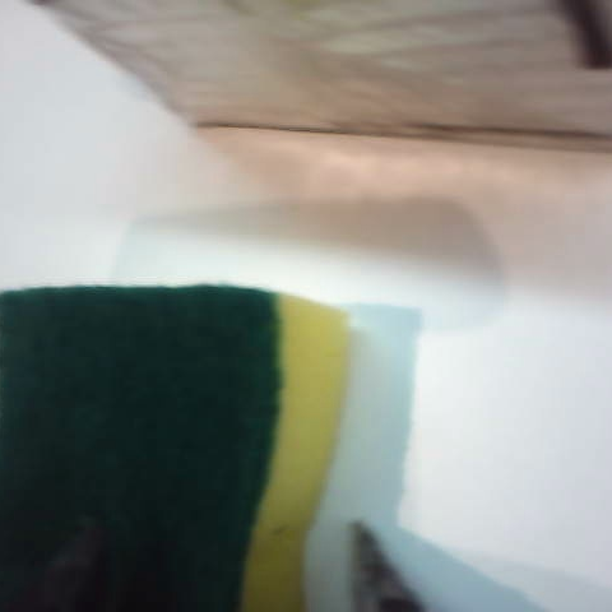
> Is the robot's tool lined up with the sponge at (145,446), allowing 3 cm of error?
Yep
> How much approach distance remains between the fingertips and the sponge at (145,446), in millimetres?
Approximately 7 mm.
